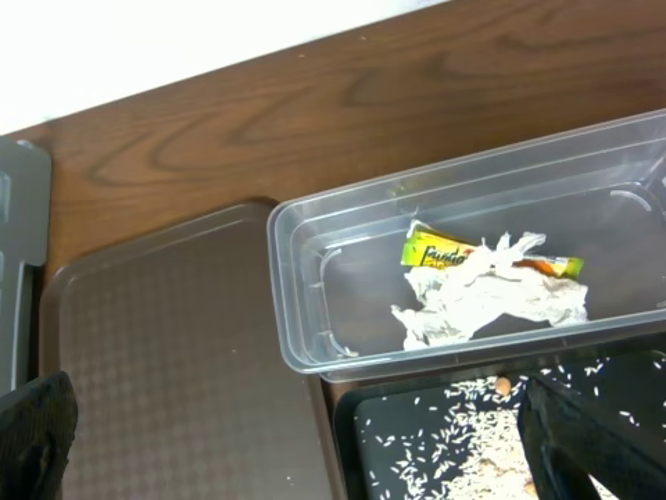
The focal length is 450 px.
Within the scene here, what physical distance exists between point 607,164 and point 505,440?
23.6cm

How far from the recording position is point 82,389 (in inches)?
17.70

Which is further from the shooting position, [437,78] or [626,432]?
[437,78]

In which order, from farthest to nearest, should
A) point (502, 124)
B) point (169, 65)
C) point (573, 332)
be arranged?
point (169, 65) > point (502, 124) > point (573, 332)

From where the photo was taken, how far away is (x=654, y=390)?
0.355 meters

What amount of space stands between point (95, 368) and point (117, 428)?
2.70 inches

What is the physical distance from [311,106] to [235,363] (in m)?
0.286

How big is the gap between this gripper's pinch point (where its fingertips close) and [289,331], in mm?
234

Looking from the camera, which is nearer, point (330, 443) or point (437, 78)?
point (330, 443)

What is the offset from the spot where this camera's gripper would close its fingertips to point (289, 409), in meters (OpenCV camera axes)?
(-0.031, 0.108, 0.307)

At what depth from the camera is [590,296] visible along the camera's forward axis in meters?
0.383

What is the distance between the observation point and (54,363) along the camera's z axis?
1.526ft

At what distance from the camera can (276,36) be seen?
0.516 metres

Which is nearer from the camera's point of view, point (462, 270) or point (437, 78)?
point (462, 270)

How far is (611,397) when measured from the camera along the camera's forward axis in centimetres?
35.8

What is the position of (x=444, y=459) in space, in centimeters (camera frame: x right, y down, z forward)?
(8.8, 16.7, 36.8)

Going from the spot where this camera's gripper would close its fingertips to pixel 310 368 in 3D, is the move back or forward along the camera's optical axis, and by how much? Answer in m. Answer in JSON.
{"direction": "forward", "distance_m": 0.216}

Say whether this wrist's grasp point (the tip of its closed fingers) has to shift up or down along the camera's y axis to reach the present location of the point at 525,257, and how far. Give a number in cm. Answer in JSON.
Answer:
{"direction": "up", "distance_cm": 2.8}

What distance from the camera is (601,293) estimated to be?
382 mm

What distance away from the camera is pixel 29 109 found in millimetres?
562

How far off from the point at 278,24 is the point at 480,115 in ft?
0.799

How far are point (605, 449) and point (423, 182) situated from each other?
1.075ft

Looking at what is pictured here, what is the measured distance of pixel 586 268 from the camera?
390mm

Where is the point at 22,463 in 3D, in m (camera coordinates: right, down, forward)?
(-0.059, 0.041, 0.080)

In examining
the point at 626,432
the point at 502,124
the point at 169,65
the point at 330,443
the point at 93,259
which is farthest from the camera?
the point at 169,65

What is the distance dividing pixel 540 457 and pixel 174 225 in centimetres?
45.0

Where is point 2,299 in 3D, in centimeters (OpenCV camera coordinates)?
(-35.2, 5.3, 44.5)
